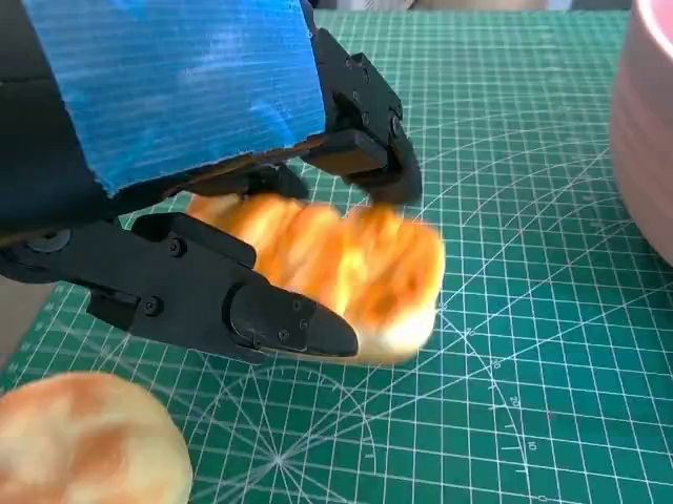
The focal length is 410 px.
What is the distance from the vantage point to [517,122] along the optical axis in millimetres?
254

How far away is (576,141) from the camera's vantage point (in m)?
0.242

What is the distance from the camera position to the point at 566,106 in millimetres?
262

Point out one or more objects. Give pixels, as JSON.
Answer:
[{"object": "bread", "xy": [347, 264]}]

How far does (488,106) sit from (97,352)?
10.26 inches

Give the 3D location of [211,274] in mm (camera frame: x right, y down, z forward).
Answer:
(-27, 4, 91)

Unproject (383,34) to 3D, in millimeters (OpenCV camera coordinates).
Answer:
(39, -177, 328)

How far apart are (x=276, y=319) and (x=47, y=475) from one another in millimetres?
77

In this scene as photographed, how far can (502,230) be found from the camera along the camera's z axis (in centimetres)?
20.6

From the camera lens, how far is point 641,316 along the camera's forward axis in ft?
0.571

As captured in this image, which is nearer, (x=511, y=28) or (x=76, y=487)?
(x=76, y=487)

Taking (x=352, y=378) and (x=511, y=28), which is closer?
(x=352, y=378)

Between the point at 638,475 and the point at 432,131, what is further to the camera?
the point at 432,131

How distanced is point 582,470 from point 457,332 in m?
0.063

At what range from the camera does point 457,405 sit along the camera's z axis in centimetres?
15.7

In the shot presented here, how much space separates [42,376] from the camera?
0.172 m

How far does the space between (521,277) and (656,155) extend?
0.236 ft

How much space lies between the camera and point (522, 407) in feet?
0.509
